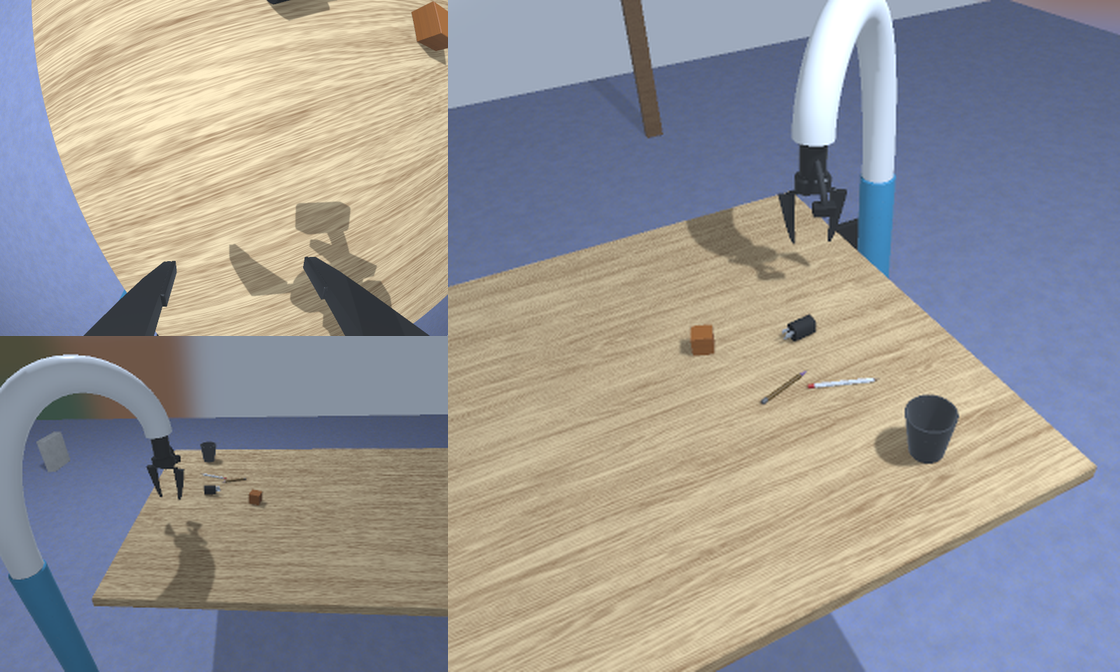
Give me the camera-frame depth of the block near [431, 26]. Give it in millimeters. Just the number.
137
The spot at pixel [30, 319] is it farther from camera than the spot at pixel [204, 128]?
Yes.
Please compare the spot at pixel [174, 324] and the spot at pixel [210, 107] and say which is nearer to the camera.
spot at pixel [210, 107]
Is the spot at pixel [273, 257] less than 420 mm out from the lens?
Yes.
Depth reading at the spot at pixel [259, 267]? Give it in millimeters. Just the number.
197
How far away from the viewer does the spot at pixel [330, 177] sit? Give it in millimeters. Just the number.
186
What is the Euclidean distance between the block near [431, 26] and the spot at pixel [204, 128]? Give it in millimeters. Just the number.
267
